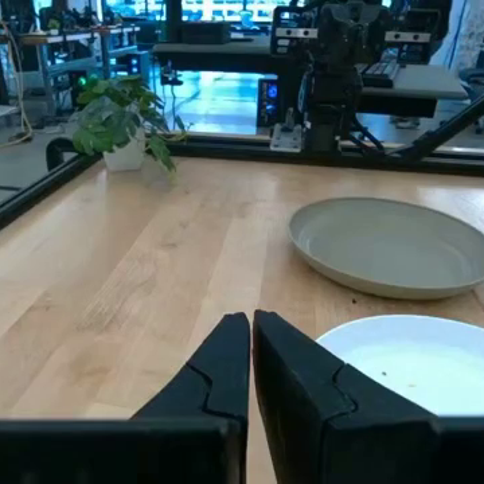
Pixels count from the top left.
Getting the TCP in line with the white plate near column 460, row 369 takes 16.4 centimetres right and 12.5 centimetres down.
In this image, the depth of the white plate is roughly 29.6 centimetres.
